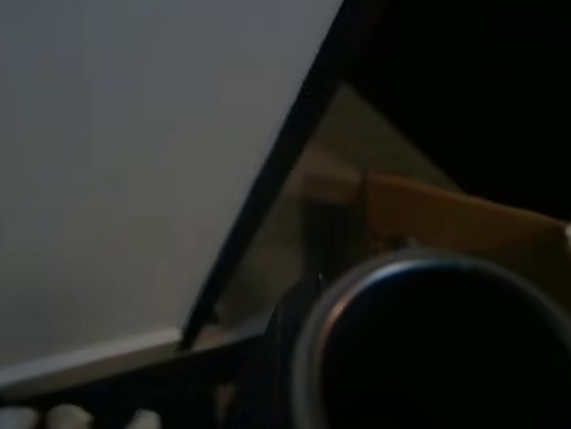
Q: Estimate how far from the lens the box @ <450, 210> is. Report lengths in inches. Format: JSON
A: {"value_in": 37.0}
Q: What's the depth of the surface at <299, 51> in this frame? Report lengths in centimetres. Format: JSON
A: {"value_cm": 35.1}
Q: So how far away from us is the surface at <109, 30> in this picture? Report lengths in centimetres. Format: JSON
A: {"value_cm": 28.2}
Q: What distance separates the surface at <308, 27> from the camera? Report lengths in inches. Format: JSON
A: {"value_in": 13.2}
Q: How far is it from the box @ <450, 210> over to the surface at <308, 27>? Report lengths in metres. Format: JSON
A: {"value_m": 0.667}
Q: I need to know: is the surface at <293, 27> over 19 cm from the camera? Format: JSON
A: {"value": true}
